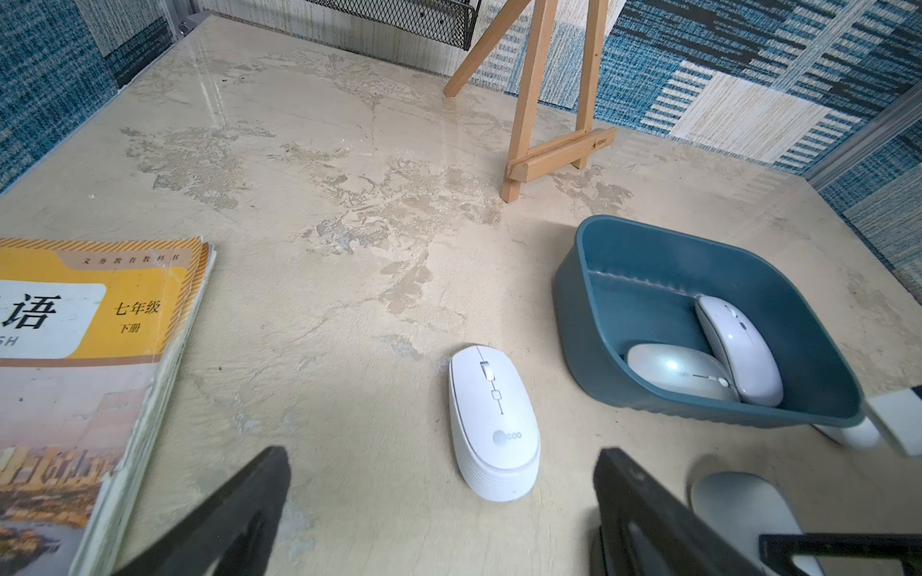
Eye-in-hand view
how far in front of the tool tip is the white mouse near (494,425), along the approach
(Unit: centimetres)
about 8.4 centimetres
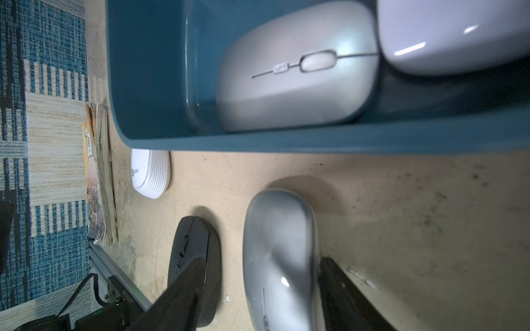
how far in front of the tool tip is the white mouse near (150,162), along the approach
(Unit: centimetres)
about 12.2 centimetres
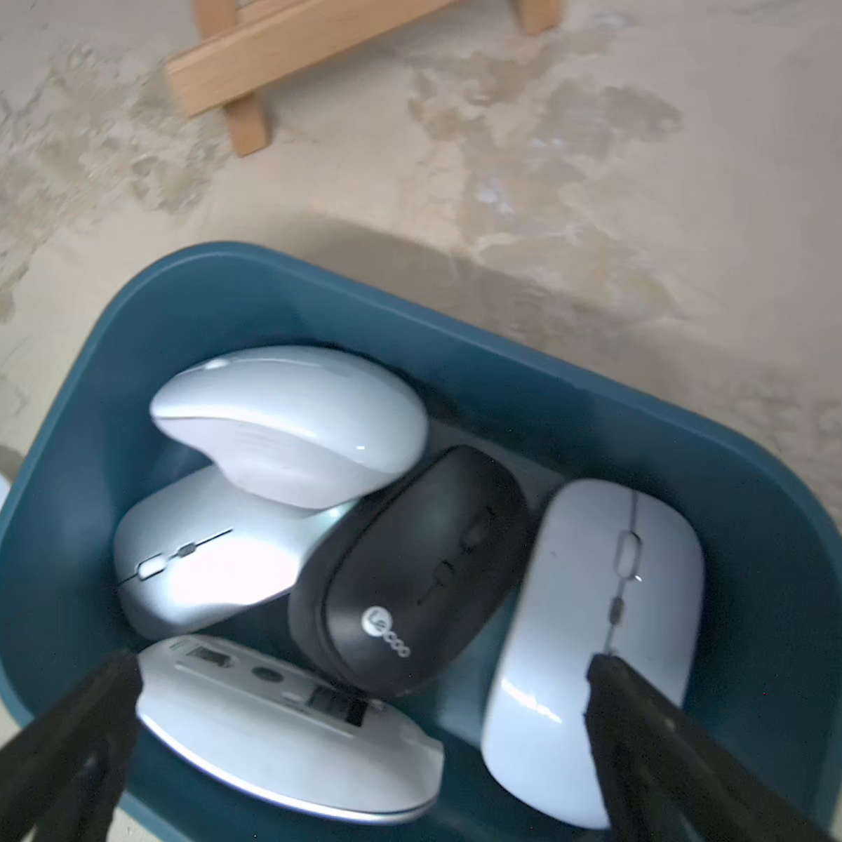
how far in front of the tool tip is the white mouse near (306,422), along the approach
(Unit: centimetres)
about 8.7 centimetres
